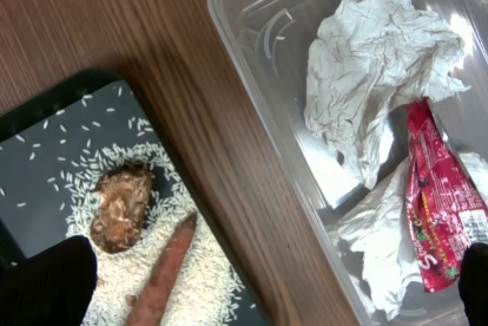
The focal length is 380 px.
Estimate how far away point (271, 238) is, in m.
0.31
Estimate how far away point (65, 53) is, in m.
0.29
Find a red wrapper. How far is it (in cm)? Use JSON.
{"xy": [449, 220], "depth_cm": 27.3}
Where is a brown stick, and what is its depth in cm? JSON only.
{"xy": [145, 315], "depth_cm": 28.7}
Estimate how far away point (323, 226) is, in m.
0.31
